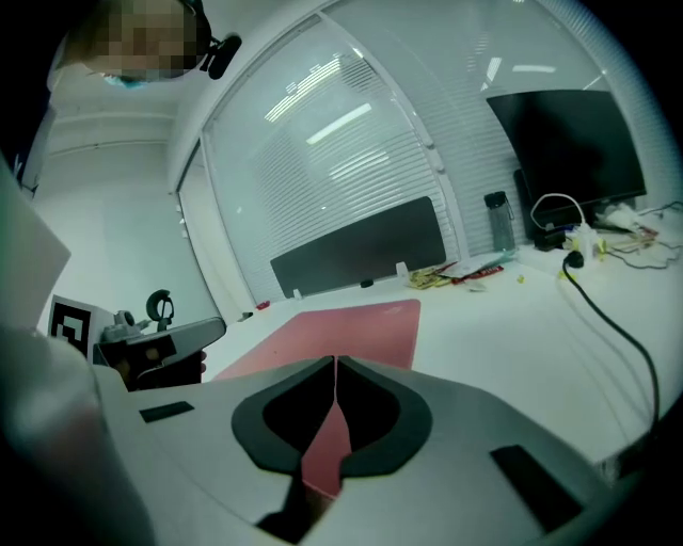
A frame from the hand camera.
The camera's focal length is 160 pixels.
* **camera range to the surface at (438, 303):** 12.8 in.
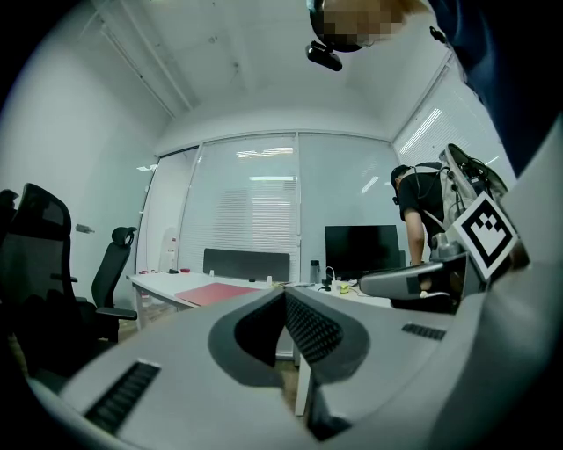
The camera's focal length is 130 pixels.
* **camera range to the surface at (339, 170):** 49.2 in.
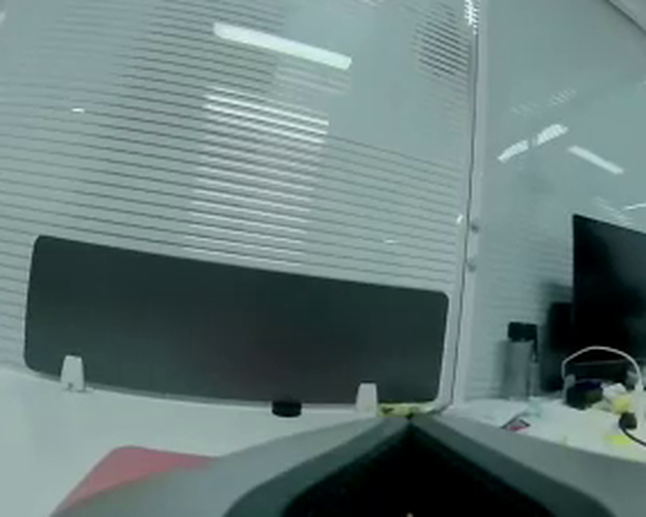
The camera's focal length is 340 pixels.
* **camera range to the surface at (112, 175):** 24.2 in.
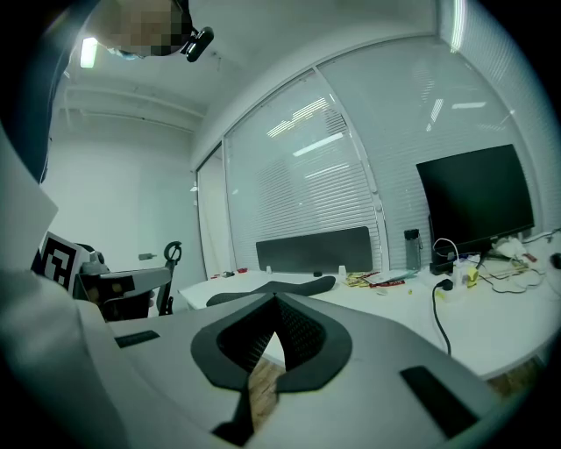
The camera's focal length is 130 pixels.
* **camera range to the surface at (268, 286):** 27.6 in.
